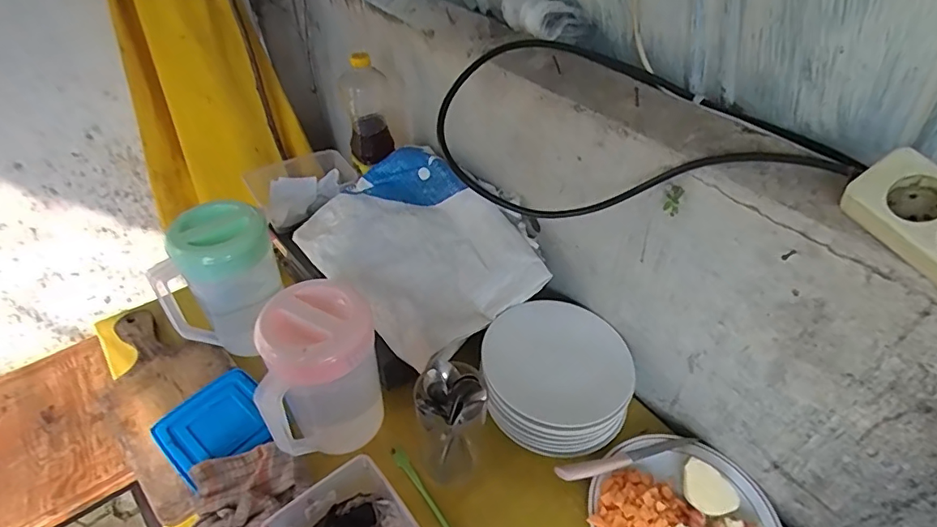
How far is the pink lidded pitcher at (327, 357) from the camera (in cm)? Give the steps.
Opposite edges: (318, 279), (318, 452)
Actual span parallel to the image plane ≈ 21.2 cm
Apparent span = 452 − 279 = 173 px
Focal length ≈ 520 px
Distance = focal length × actual span / apparent span = 520 × 21.2 / 173 = 63.7 cm
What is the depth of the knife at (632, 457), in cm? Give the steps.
Opposite edges: (557, 476), (698, 442)
Actual span parallel to the image plane ≈ 18.9 cm
Apparent span = √((698 − 557)² + (476 − 442)²) = 145 px
Distance = focal length × actual span / apparent span = 520 × 18.9 / 145 = 67.8 cm
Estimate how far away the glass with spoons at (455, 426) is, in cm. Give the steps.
Opposite edges: (440, 352), (440, 484)
Actual span parallel to the image plane ≈ 16.2 cm
Apparent span = 484 − 352 = 132 px
Distance = focal length × actual span / apparent span = 520 × 16.2 / 132 = 63.8 cm
